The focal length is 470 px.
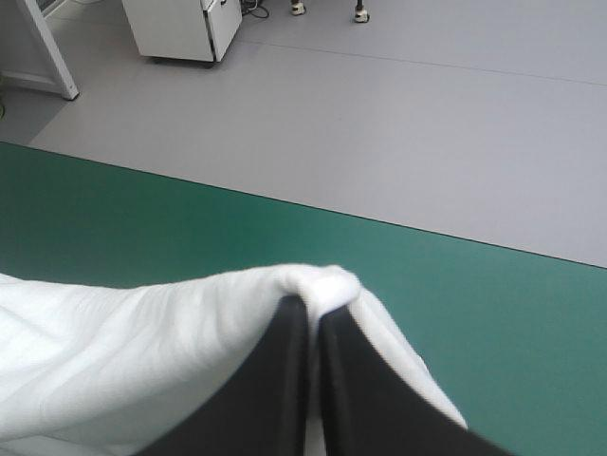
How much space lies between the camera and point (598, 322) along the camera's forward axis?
52.8 centimetres

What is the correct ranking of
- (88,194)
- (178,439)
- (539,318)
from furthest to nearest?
(88,194) > (539,318) > (178,439)

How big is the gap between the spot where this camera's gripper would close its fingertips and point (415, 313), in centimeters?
45.2

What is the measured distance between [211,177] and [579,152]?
1.410 meters

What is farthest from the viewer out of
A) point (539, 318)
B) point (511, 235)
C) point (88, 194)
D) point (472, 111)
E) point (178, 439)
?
point (472, 111)

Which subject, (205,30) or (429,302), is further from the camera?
(205,30)

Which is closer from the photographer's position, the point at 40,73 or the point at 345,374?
the point at 345,374

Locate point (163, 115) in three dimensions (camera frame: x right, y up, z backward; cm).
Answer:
(-62.3, 40.7, -210.6)

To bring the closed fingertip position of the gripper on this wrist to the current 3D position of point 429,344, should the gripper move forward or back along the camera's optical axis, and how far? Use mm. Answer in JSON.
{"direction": "forward", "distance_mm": 398}

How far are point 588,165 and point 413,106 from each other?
28.18 inches

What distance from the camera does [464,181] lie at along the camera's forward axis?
1.736m

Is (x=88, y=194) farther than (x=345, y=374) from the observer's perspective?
Yes

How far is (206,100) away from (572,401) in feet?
6.470

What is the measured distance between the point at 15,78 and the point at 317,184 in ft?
5.159

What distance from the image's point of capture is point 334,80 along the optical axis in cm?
224.8

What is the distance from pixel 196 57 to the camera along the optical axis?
2330mm

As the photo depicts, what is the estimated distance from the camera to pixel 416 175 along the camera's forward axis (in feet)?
5.824

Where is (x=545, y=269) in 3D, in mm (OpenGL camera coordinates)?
(295, -77, -575)

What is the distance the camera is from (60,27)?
262.9 cm

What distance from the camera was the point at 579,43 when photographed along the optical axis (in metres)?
2.340

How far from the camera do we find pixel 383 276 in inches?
22.77

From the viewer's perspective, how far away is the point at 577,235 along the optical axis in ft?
4.972

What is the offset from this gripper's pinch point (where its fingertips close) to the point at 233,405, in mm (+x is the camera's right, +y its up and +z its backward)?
(-12, 2, 50)

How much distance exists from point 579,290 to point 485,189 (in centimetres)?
120.5

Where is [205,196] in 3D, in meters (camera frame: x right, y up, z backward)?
(-0.142, 0.015, -0.682)

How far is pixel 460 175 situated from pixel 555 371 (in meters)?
1.339

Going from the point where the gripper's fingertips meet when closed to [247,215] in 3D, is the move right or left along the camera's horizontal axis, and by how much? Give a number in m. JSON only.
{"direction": "left", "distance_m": 0.079}
